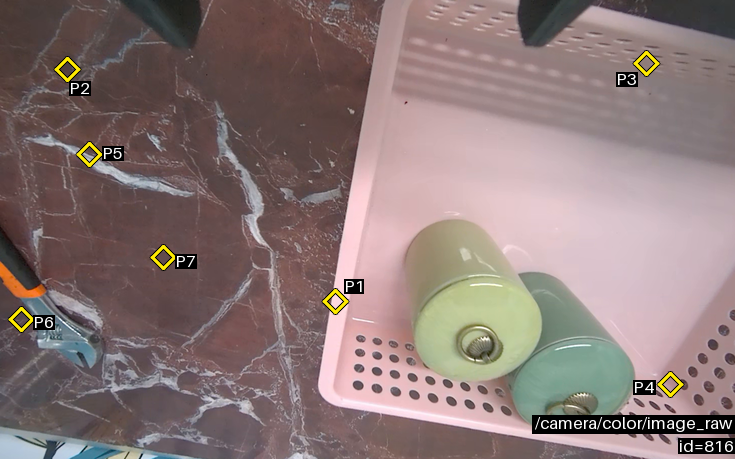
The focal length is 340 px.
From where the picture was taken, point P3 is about 20.4cm away.
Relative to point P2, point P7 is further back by 6.1cm.
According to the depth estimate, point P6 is 33.4cm from the camera.
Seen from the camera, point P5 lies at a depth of 26.6cm.
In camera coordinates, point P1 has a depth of 21.6cm.
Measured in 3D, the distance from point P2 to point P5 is 5.8cm.
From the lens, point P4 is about 32.7cm away.
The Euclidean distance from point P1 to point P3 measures 23.1cm.
